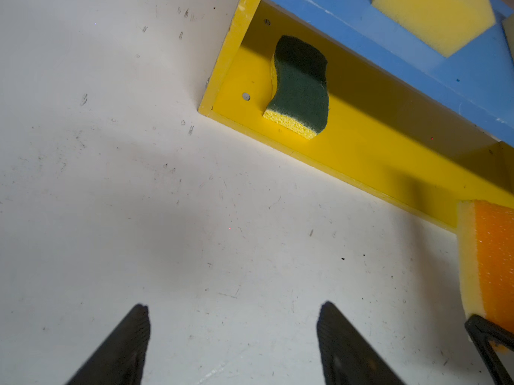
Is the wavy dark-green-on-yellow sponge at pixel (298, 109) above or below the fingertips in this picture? above
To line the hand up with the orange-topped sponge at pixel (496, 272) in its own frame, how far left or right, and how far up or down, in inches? right 9.0, down 3.4
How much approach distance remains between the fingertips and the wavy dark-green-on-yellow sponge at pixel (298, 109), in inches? 8.1
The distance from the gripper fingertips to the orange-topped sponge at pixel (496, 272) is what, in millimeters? 263
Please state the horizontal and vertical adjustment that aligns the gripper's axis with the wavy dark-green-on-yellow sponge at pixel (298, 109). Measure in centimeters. right 7.3, up 2.0
